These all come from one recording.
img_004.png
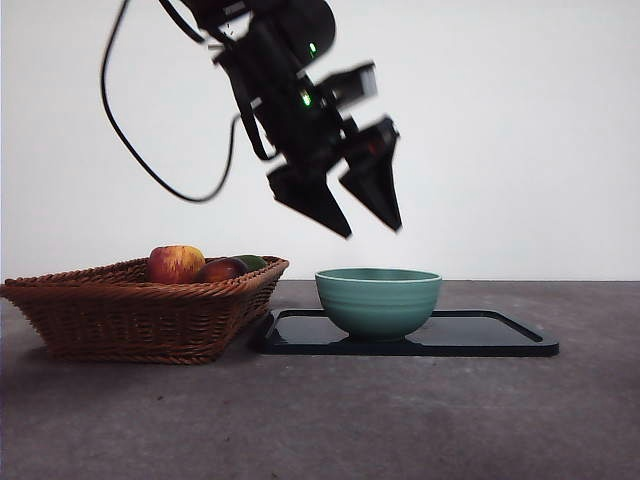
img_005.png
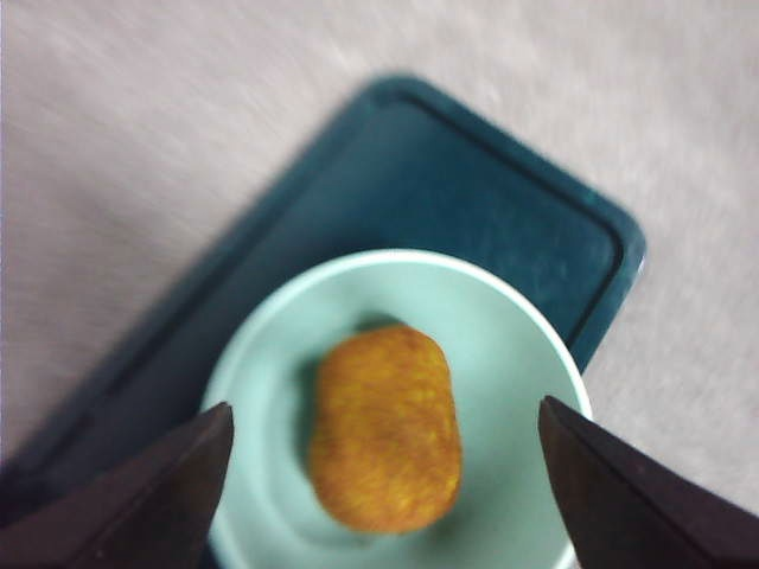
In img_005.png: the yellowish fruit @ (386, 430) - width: 5.1 cm
